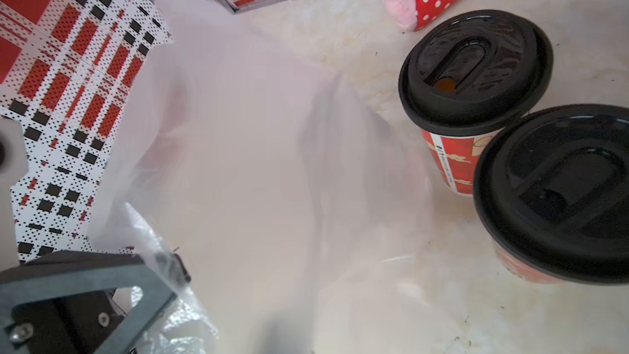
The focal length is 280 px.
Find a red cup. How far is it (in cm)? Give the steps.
Pixel: (475, 71)
Edge pixels: (413, 47), (514, 121)
Span in the image = √((514 - 413)² + (121 - 47)²) = 125 px
True span ≈ 8.3 cm
Distance = focal length × true span / span in the image = 280 × 8.3 / 125 = 18.6 cm
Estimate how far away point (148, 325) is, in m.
0.122
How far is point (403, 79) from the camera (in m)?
0.220
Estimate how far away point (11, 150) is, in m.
0.140
